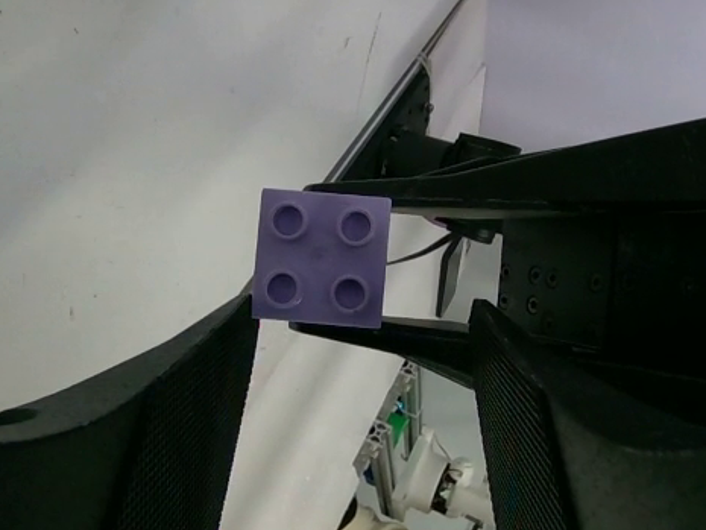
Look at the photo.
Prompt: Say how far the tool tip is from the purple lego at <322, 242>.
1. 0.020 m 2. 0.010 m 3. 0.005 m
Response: 1. 0.020 m

